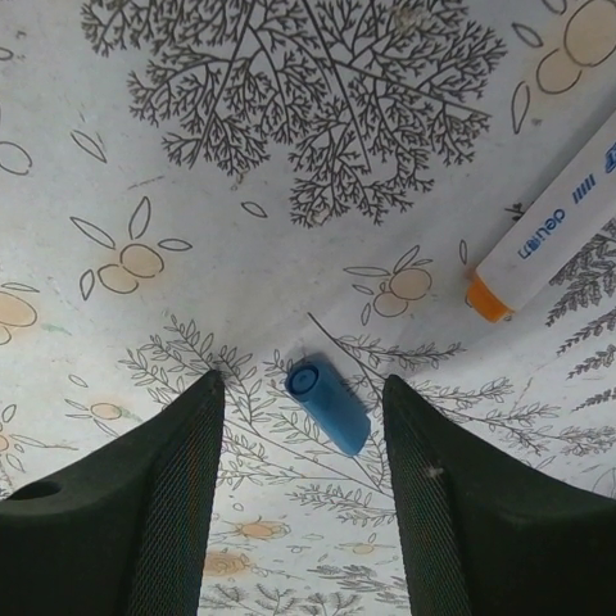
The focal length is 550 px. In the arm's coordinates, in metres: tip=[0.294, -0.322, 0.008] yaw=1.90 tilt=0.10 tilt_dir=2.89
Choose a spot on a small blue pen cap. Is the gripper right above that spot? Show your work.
Small blue pen cap: pixel (316, 388)
Going straight down, the gripper lands at: (305, 383)
Offset right in the picture ≈ 0.003 m
Offset up in the picture ≈ 0.003 m
Picture right, in the arm's axes = (cos(yaw), sin(yaw)) = (cos(1.90), sin(1.90)) = (-0.323, 0.946)
Picture up, in the arm's axes = (-sin(yaw), cos(yaw)) = (-0.946, -0.323)
Move = offset right × picture right + offset up × picture up = 0.003 × (-0.323, 0.946) + 0.003 × (-0.946, -0.323) = (-0.004, 0.002) m
New position = tip + move = (0.294, -0.322) + (-0.004, 0.002) = (0.290, -0.320) m
Length of the move = √((-0.004)² + 0.002²) = 0.004 m
Lined up (within 0.02 m)? 0.004 < 0.02, so yes
